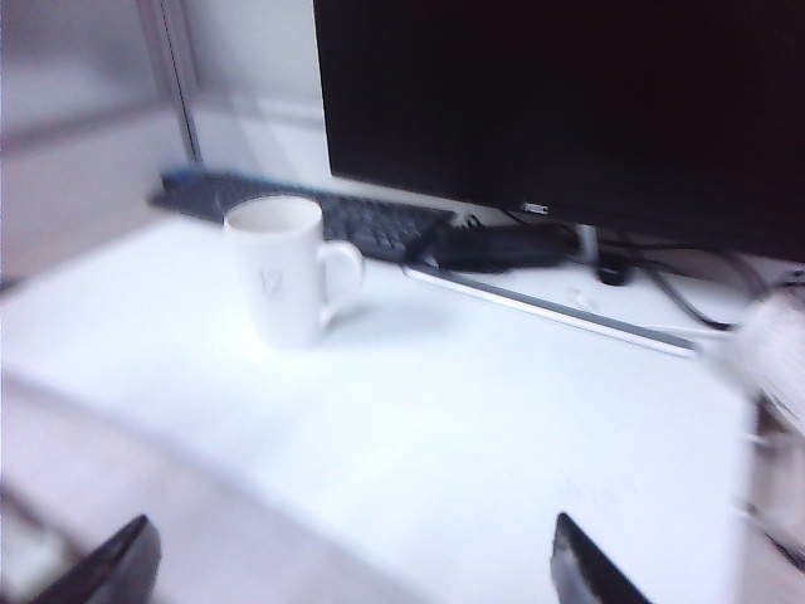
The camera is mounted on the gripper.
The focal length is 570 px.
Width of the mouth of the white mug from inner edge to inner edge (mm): 78
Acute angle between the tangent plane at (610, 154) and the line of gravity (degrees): 1
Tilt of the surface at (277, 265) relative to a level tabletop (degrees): 86
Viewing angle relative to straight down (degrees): 59
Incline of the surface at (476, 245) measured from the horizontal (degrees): 9
